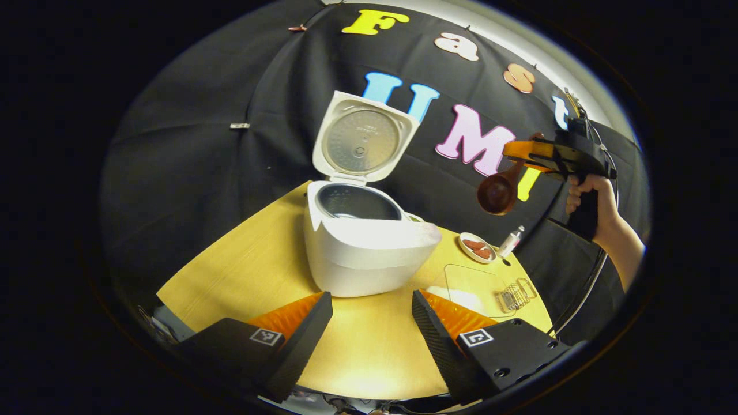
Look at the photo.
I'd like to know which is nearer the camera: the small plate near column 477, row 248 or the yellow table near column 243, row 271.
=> The yellow table.
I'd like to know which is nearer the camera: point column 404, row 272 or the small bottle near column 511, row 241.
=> Point column 404, row 272.
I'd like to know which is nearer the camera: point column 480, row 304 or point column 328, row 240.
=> Point column 328, row 240.
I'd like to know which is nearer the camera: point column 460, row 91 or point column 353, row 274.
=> Point column 353, row 274.
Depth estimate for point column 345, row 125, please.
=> 15.6 inches.
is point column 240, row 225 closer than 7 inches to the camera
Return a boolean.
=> False
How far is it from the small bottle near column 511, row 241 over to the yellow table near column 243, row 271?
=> 38.6 inches.
